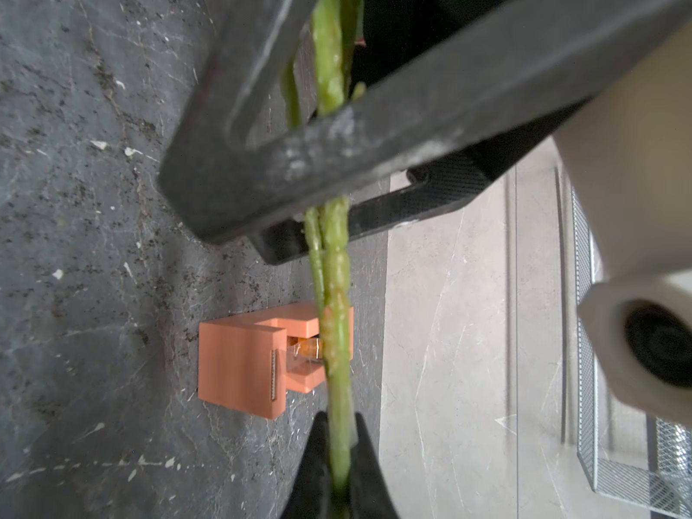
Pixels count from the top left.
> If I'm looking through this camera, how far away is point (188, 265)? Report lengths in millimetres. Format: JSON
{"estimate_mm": 168}
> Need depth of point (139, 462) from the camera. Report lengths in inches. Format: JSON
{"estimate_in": 5.6}
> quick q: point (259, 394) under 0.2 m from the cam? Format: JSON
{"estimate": true}
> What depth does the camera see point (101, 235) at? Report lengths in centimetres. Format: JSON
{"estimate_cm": 12.8}
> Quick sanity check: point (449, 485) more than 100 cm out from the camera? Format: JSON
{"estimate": false}
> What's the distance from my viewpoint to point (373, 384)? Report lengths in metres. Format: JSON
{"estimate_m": 0.480}
